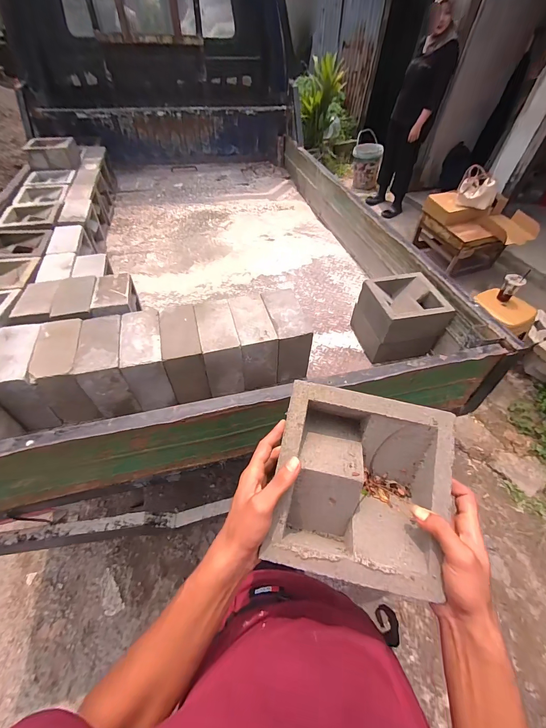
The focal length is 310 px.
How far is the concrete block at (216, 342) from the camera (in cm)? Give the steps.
Edges: (212, 300), (229, 394)
Actual span ≈ 28.3 cm
Span in the image = √((229 − 212)² + (394 − 300)²) = 96 px
Distance = focal length × actual span / span in the image = 310 × 28.3 / 96 = 91.4 cm
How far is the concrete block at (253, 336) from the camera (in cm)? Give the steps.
Edges: (247, 294), (265, 388)
Actual span ≈ 28.8 cm
Span in the image = √((265 − 247)² + (388 − 294)²) = 96 px
Distance = focal length × actual span / span in the image = 310 × 28.8 / 96 = 93.0 cm
